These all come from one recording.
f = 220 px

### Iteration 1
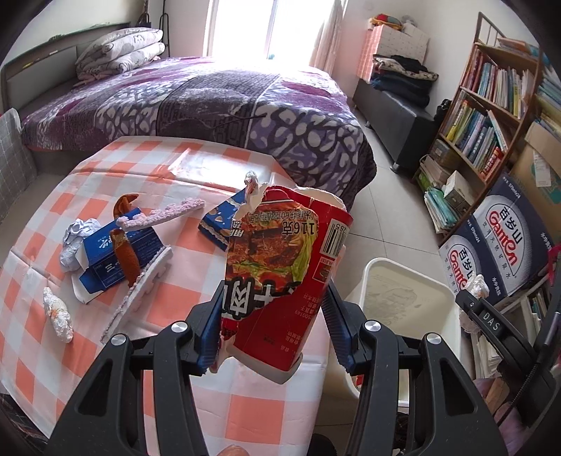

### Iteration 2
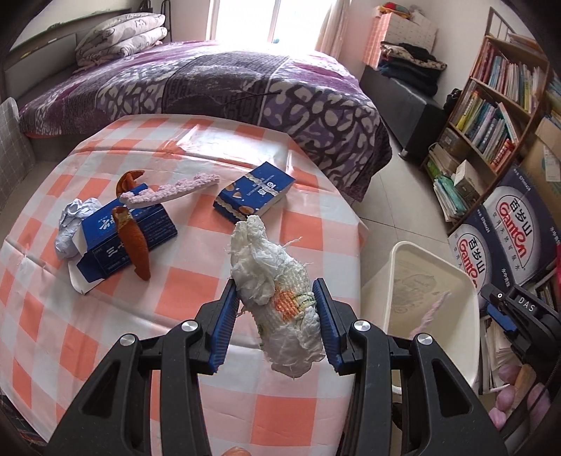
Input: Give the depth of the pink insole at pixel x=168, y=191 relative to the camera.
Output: 22.5 cm
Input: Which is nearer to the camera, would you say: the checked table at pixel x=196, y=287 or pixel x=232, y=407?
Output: Pixel x=232, y=407
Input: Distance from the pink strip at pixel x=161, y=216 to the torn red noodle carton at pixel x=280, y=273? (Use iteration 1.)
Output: 23.6 cm
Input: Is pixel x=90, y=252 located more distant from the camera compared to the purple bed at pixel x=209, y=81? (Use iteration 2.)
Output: No
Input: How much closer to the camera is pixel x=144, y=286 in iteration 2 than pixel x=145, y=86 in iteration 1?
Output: 32.0 cm
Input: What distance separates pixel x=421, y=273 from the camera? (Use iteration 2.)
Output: 31.2 cm
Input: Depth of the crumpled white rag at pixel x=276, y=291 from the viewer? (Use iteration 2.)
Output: 10.1 cm
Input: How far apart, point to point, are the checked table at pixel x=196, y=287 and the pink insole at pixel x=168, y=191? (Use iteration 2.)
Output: 11.4 cm
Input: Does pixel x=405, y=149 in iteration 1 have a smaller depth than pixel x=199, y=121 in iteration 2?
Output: No
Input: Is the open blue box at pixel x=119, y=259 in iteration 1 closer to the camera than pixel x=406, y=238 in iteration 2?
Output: Yes
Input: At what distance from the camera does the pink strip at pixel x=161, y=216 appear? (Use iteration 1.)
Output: 25.8 cm
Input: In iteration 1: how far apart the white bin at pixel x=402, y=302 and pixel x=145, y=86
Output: 95.9 cm
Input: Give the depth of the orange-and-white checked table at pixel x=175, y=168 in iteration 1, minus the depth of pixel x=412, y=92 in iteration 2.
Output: -48.6 cm
